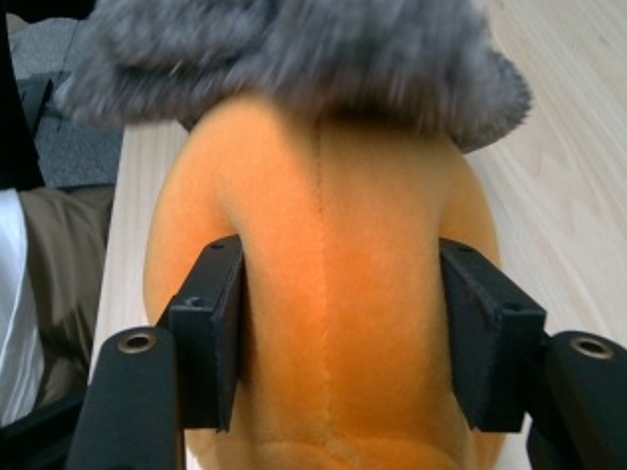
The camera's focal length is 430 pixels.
distance from camera to the orange plush toy at (330, 256)	9 cm.
camera depth of the spot at pixel (173, 48)	12 cm.
the spot at pixel (610, 22) vs the spot at pixel (467, 443) nearer	The spot at pixel (467, 443).
the spot at pixel (465, 413) distance to camera	8 cm.
nearer of the spot at pixel (405, 240) and the spot at pixel (175, 314)	The spot at pixel (175, 314).
camera depth of the spot at pixel (389, 240)	9 cm.
